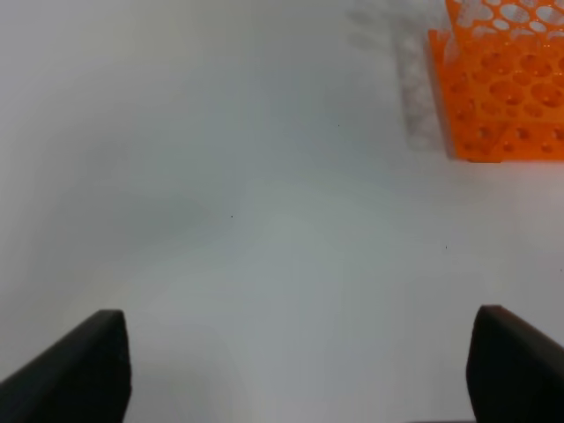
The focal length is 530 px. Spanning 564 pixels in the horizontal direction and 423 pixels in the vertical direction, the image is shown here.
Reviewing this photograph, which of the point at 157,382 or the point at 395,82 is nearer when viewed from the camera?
the point at 157,382

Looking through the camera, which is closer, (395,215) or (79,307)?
(79,307)

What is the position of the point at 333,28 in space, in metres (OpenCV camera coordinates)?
(0.048, -0.191, 0.551)

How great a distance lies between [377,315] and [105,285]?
18.6cm

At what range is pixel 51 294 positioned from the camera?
352mm

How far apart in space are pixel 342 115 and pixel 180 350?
25.3cm

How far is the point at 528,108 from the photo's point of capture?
44.3cm

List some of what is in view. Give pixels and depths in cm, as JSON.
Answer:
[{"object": "rack", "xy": [502, 88], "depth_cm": 44.7}]

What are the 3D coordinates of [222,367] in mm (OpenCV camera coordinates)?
(-41, 96, 337)

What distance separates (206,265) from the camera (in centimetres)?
37.7

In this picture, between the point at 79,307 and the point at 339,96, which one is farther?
the point at 339,96

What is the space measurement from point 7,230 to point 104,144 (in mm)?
99

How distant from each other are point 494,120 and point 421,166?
0.220 ft

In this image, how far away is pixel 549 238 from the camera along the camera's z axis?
0.425 m

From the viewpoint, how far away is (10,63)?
47.3 cm

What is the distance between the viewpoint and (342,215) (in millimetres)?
415

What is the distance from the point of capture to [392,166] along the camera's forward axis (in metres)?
0.451

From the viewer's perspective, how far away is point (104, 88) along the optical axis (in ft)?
1.531
